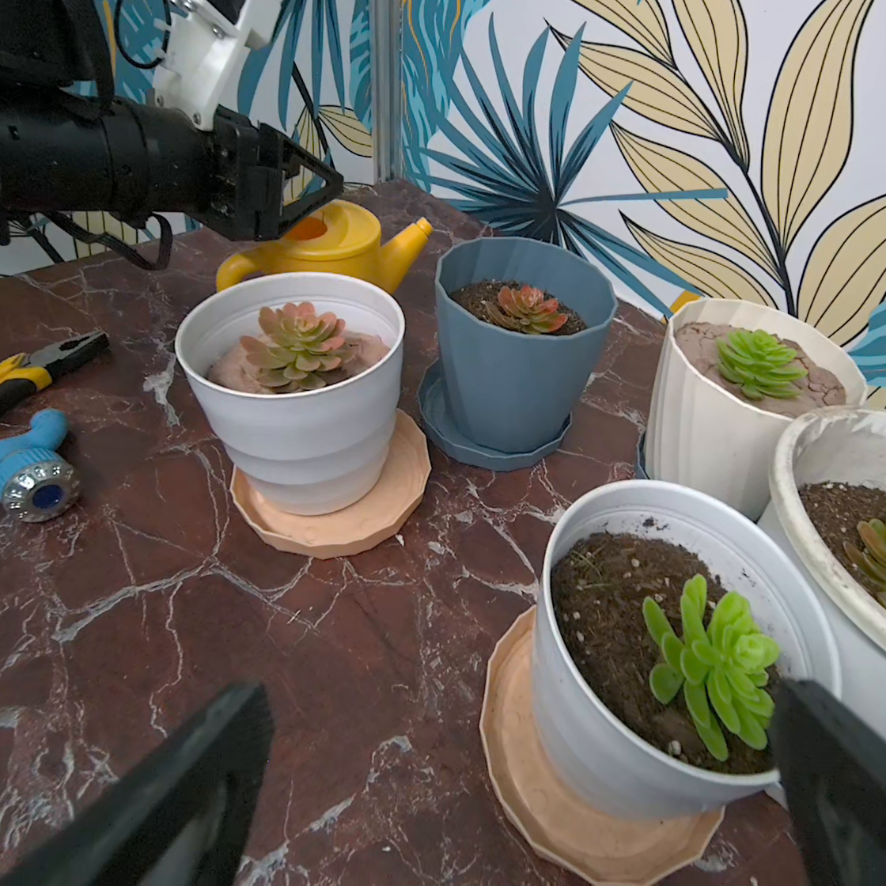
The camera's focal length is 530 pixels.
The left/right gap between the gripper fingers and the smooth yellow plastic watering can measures 143 mm left.
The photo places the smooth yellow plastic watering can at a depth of 404 mm.
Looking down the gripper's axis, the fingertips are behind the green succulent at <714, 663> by 89 mm.
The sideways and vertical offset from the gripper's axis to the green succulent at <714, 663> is 78 mm right and 98 mm down.
